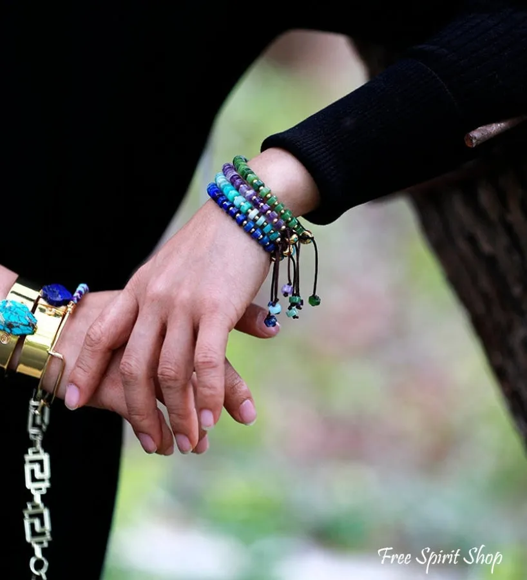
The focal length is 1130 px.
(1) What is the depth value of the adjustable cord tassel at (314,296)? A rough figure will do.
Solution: Roughly 68 cm
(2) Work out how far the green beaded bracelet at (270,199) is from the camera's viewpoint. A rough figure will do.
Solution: Roughly 65 cm
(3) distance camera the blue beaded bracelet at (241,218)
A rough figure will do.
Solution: Roughly 65 cm
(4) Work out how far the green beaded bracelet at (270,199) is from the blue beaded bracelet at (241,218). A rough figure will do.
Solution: Roughly 2 cm
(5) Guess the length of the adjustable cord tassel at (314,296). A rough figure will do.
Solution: Roughly 4 cm
